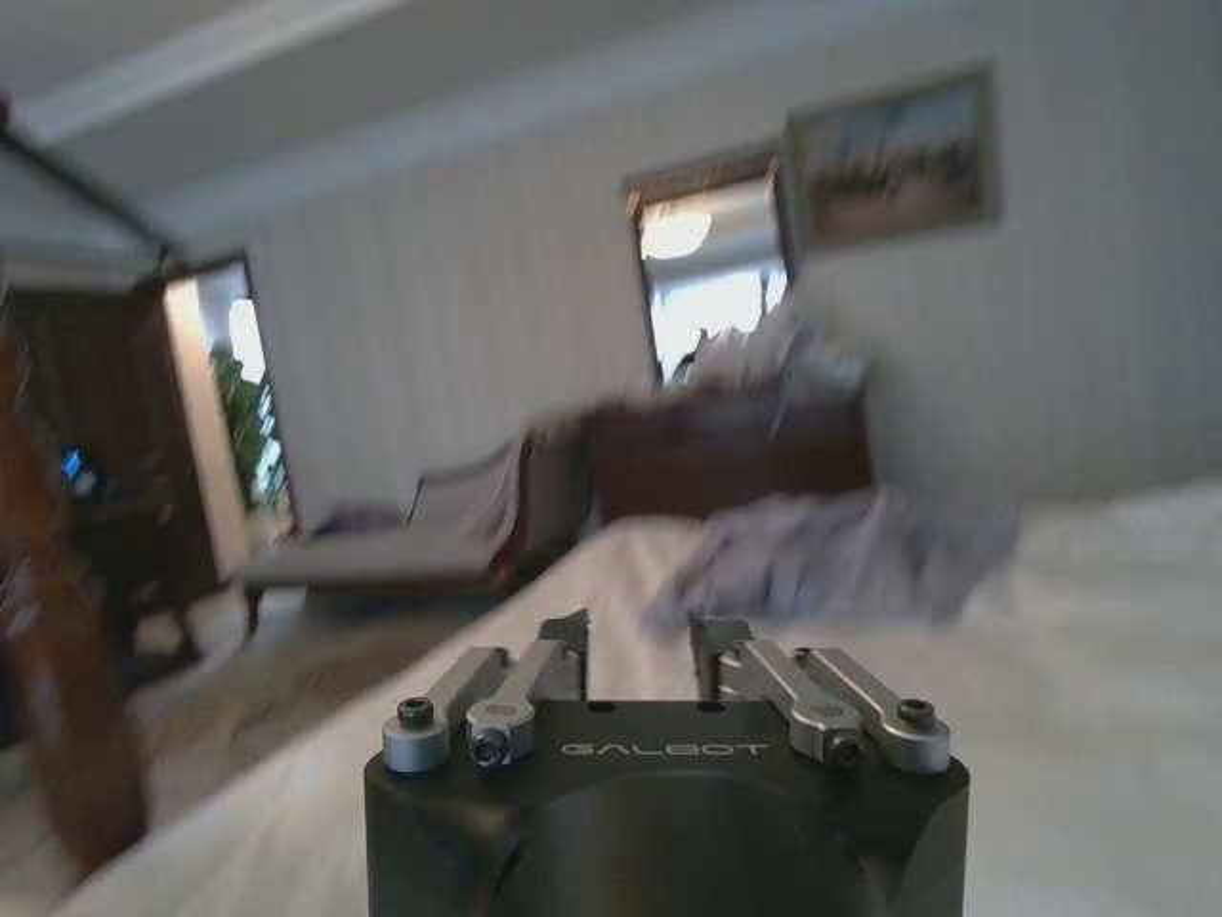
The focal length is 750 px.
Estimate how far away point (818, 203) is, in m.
3.238
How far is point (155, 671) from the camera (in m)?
3.214
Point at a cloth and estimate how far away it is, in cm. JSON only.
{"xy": [871, 553], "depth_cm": 102.6}
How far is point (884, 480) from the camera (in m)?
3.301
